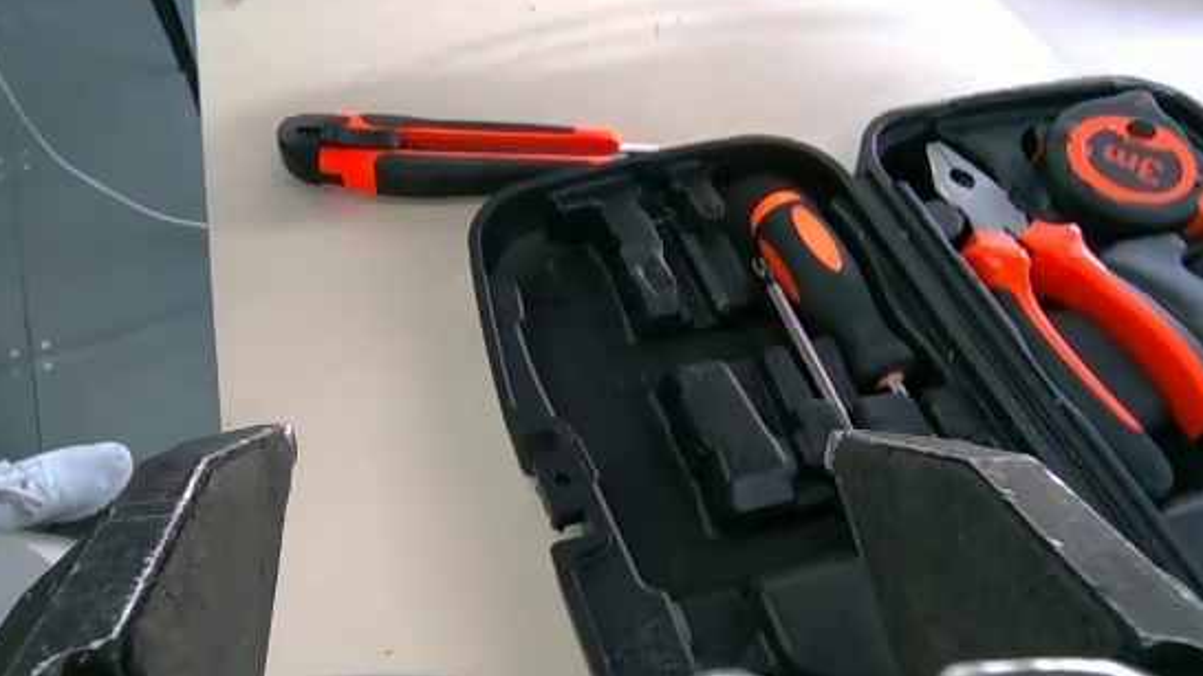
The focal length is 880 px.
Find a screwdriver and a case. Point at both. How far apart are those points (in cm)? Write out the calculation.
Screwdriver: pixel (774, 223), depth ≈ 30.0 cm
Case: pixel (666, 421), depth ≈ 27.5 cm
Difference in the image plane ≈ 8.0 cm
Depth difference = 30.0 - 27.5 = 2.5 cm
Straight-line distance = √(difference in the image plane² + depth difference²) = √(8.0² + 2.5²) = 8.4 cm
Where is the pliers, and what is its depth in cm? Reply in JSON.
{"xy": [1030, 263], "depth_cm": 28.0}
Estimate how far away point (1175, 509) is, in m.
0.24
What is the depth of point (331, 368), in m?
0.32
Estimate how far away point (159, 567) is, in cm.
6.5
